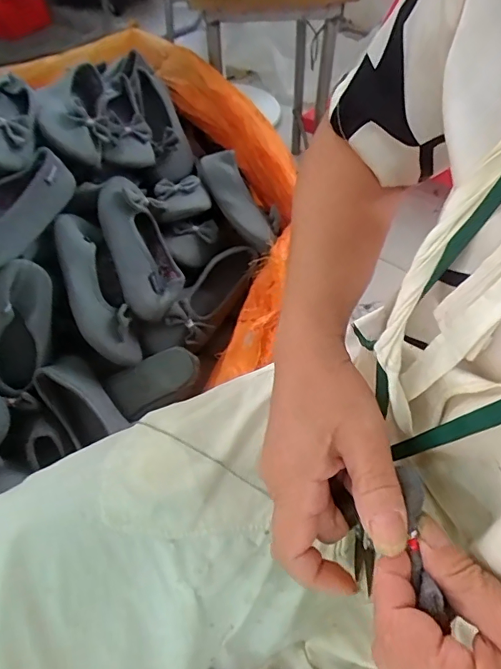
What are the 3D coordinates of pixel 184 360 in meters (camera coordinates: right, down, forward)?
(-0.092, 0.036, 0.656)

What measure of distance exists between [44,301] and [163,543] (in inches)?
16.88

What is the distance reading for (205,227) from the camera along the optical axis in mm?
774

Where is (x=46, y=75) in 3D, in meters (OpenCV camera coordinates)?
(-0.632, -0.802, 1.450)

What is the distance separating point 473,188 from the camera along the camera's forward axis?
0.169 metres

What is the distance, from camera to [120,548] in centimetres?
31.4

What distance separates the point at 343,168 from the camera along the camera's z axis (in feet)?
1.083

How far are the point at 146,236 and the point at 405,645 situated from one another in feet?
2.131

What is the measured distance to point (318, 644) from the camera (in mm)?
337

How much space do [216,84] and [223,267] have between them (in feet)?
1.287

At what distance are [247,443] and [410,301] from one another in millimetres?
192

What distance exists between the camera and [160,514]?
1.044 ft

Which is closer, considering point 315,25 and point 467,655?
point 467,655

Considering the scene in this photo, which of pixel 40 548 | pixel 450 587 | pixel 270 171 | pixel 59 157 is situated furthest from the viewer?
pixel 270 171

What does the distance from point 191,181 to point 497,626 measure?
733 millimetres

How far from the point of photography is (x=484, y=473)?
24.5 cm

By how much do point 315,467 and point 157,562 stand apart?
0.154 metres

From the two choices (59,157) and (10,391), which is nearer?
(10,391)

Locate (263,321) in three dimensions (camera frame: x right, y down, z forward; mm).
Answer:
(17, -17, 585)

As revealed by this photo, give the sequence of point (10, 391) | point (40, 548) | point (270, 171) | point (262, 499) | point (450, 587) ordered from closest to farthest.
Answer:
point (450, 587)
point (40, 548)
point (262, 499)
point (10, 391)
point (270, 171)

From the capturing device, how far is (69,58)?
4.518 ft

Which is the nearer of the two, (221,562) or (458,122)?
(458,122)

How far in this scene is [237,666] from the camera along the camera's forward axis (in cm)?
34.1
